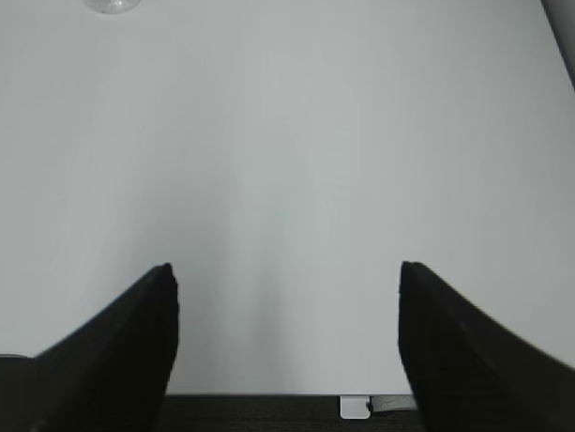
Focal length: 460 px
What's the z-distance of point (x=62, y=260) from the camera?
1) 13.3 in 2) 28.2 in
1
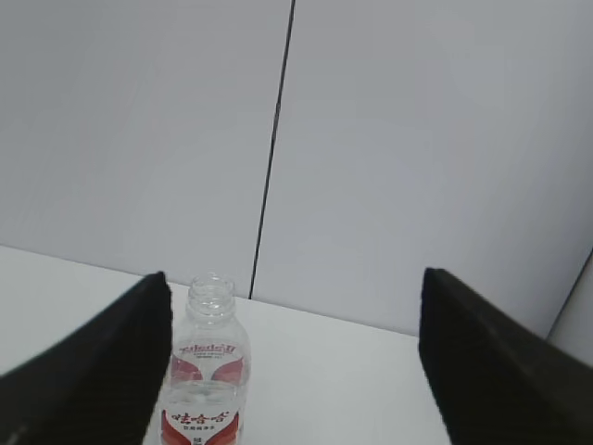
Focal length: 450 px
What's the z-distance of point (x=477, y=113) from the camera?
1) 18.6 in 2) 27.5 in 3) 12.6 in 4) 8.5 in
1
